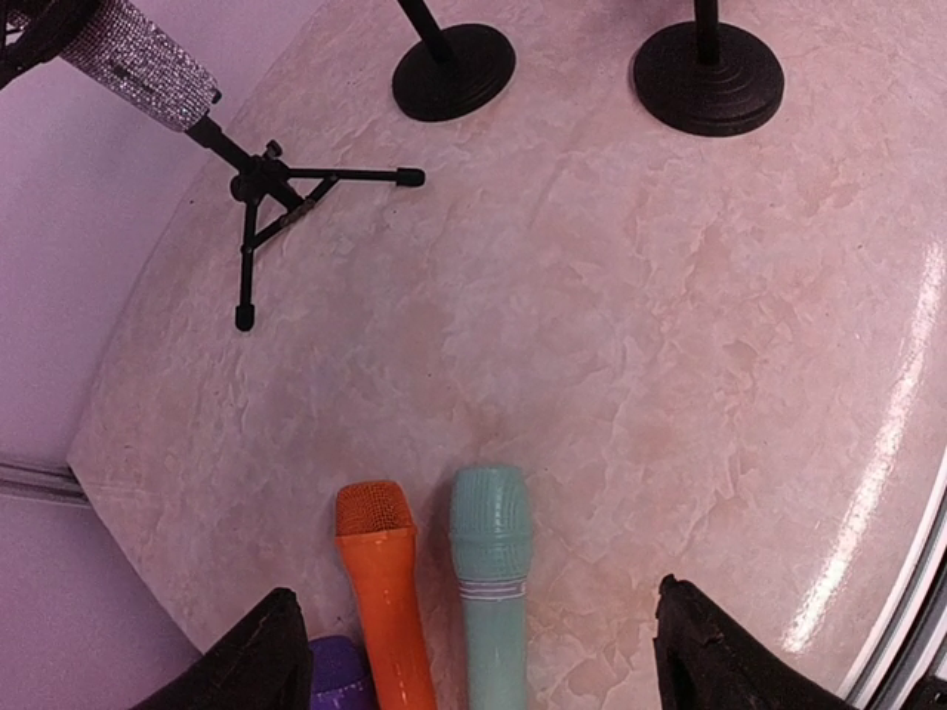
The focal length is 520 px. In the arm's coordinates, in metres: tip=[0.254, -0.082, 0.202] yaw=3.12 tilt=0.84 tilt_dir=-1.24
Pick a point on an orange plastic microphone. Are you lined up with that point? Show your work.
Orange plastic microphone: at (376, 531)
Where the gripper would land if lowered vertically: (608, 549)
Error right in the picture: about -0.119 m
Error up in the picture: about 0.013 m
Picture right, in the arm's axes = (cos(yaw), sin(yaw)) = (cos(3.12), sin(3.12)) = (-1.000, 0.022)
Picture up, in the arm's axes = (-sin(yaw), cos(yaw)) = (-0.022, -1.000)
Move = error right * picture right + error up * picture up = -0.119 * (-1.000, 0.022) + 0.013 * (-0.022, -1.000) = (0.119, -0.016) m
Target = tip + move = (0.254, -0.082) + (0.119, -0.016) = (0.373, -0.098) m
Length of the move = sqrt(0.119^2 + (-0.016)^2) = 0.120 m
Lined up (within 0.02 m)? 0.120 >= 0.02, so no
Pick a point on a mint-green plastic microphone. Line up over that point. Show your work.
Mint-green plastic microphone: at (491, 528)
Where the gripper would land if lowered vertically: (608, 549)
Error right in the picture: about -0.053 m
Error up in the picture: about 0.015 m
Picture right, in the arm's axes = (cos(yaw), sin(yaw)) = (cos(3.12), sin(3.12)) = (-1.000, 0.022)
Picture up, in the arm's axes = (-sin(yaw), cos(yaw)) = (-0.022, -1.000)
Move = error right * picture right + error up * picture up = -0.053 * (-1.000, 0.022) + 0.015 * (-0.022, -1.000) = (0.053, -0.016) m
Target = tip + move = (0.254, -0.082) + (0.053, -0.016) = (0.307, -0.098) m
Length of the move = sqrt(0.053^2 + (-0.016)^2) = 0.055 m
Lined up before moving (within 0.02 m)? 0.055 >= 0.02, so no
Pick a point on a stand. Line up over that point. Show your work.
Stand: at (708, 80)
Where the gripper would land if lowered vertically: (608, 549)
Error right in the picture: about 0.108 m
Error up in the picture: about 0.292 m
Picture right, in the arm's axes = (cos(yaw), sin(yaw)) = (cos(3.12), sin(3.12)) = (-1.000, 0.022)
Picture up, in the arm's axes = (-sin(yaw), cos(yaw)) = (-0.022, -1.000)
Move = error right * picture right + error up * picture up = 0.108 * (-1.000, 0.022) + 0.292 * (-0.022, -1.000) = (-0.114, -0.290) m
Target = tip + move = (0.254, -0.082) + (-0.114, -0.290) = (0.140, -0.372) m
Length of the move = sqrt((-0.114)^2 + (-0.290)^2) = 0.312 m
Lined up before moving (within 0.02 m)? 0.312 >= 0.02, so no
